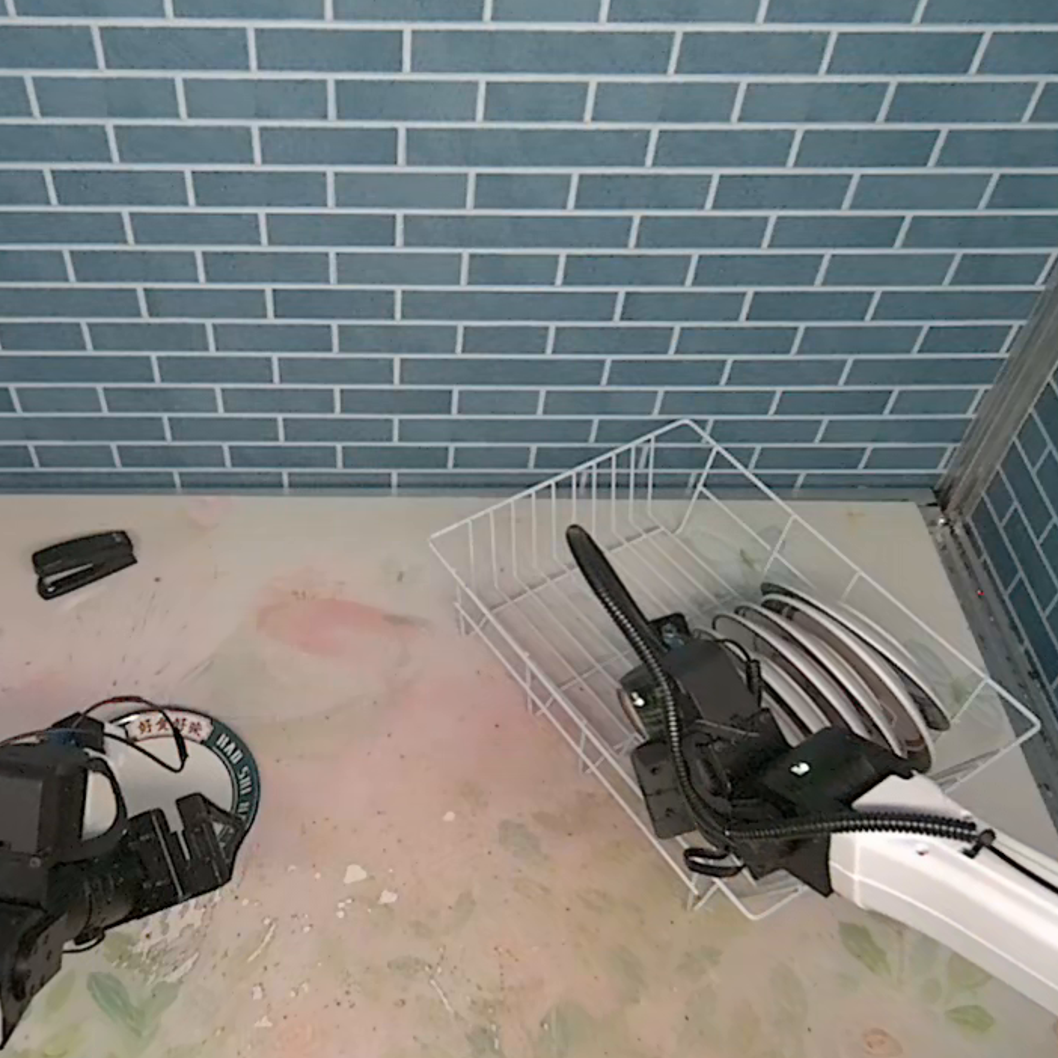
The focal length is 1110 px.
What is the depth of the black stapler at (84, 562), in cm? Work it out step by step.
True size ≈ 11.0 cm
Edge pixels: (32, 579), (136, 544)
Size in pixels = √((136 - 32)² + (579 - 544)²) = 110 px
Distance = focal length · true size / size in pixels = 1110 · 11.0 / 110 = 111.0 cm
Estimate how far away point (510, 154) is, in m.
0.962
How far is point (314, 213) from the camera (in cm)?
100.3
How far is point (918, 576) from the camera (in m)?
1.196
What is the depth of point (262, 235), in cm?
102.7
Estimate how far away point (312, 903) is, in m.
0.933
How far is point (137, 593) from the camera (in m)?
1.142
